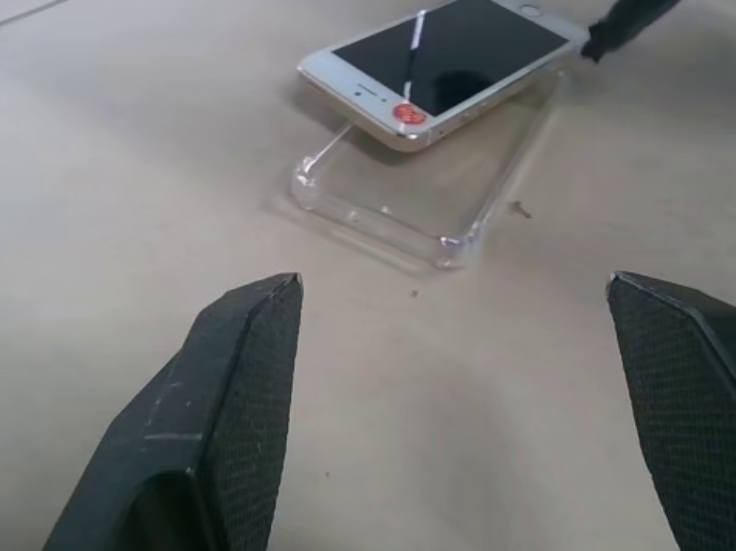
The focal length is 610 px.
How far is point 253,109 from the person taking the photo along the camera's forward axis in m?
0.19

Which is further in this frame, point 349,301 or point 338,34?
point 338,34

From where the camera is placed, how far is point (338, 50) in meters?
0.20

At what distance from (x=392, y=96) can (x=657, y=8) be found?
3.77 inches

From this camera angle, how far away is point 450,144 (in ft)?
0.64

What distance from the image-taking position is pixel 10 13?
21.9 centimetres

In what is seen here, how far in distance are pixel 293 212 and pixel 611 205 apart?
9.6 cm

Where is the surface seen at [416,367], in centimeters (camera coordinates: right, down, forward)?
(1.1, 2.0, 13.6)

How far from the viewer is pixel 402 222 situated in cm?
16.9

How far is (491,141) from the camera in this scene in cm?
20.0

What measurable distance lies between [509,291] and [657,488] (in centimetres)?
7.8

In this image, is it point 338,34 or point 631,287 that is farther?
point 338,34

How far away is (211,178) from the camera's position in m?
0.17

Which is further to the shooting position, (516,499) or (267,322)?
(516,499)

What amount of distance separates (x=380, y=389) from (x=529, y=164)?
0.10 meters

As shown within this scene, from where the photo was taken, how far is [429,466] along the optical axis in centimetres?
11.9

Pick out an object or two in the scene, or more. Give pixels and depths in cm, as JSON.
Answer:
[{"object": "case", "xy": [422, 191], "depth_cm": 18.0}]

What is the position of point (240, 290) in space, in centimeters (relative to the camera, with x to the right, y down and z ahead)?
(-1.9, 0.2, 9.2)
